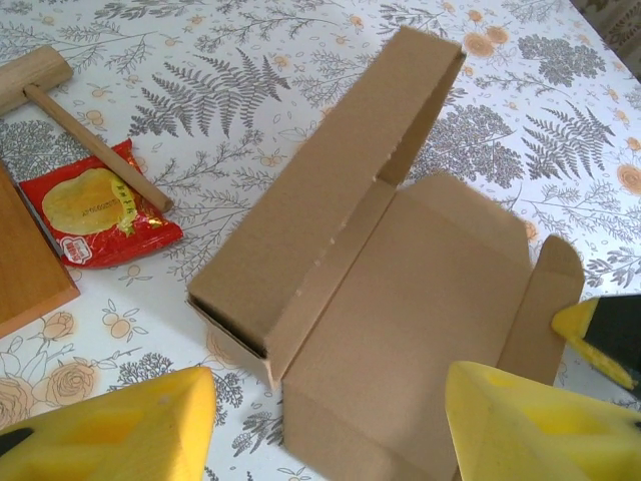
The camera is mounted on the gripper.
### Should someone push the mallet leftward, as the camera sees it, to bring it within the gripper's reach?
no

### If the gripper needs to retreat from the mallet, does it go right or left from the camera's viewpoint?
right

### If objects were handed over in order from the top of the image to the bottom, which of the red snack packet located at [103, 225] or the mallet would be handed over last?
the red snack packet

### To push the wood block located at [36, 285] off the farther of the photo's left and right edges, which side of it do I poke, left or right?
left

